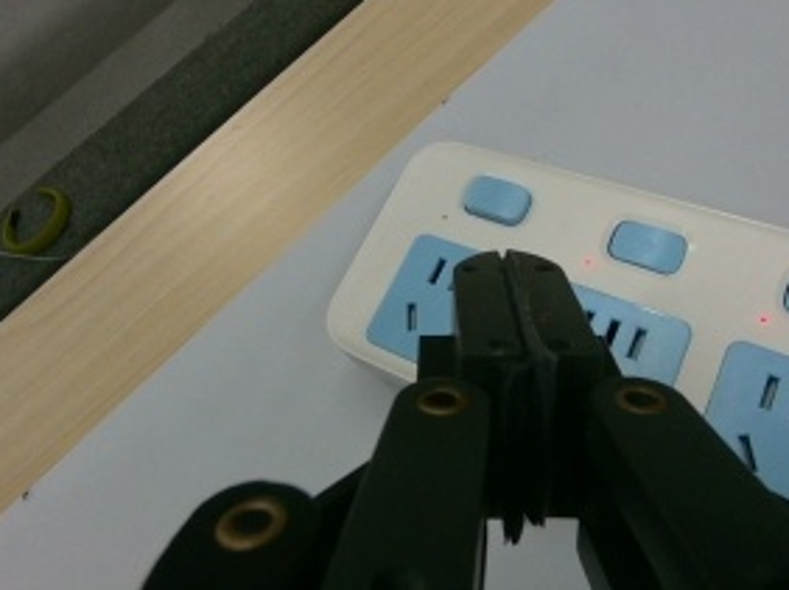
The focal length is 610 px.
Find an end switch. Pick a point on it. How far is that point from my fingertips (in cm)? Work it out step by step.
Where the fingertips would meet: at (504, 300), depth ≈ 11.4 cm
End switch: at (496, 199), depth ≈ 16.8 cm
Forward = object depth - fingertip depth = 16.8 - 11.4 = 5.4 cm
Right of the fingertips ≈ 0.2 cm
Down from the fingertips ≈ -2.4 cm
Total distance = sqrt(forward^2 + right^2 + down^2) = sqrt(5.4^2 + 0.2^2 + (-2.4)^2) = 5.9 cm
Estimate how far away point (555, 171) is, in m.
0.169
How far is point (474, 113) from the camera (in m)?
0.223
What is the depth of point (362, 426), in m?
0.184
